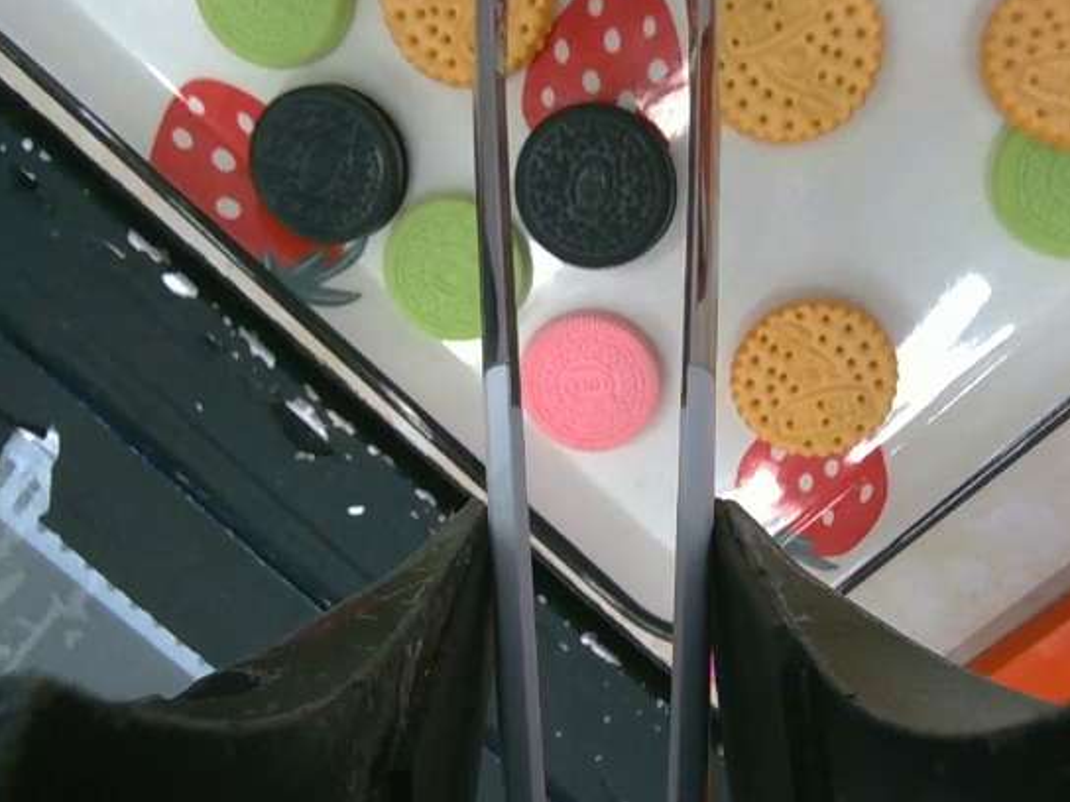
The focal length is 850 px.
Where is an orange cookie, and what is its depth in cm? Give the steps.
Position in the image: (811, 384)
Edges: (732, 378), (897, 378)
Size in pixels = 897 - 732 = 165 px
Actual size ≈ 4.8 cm
Depth = focal length · actual size / size in pixels = 850 · 4.8 / 165 = 24.7 cm
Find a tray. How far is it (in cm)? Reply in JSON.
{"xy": [858, 215], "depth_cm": 24.3}
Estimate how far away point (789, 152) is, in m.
0.240
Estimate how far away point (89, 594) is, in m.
0.316
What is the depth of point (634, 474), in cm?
27.6
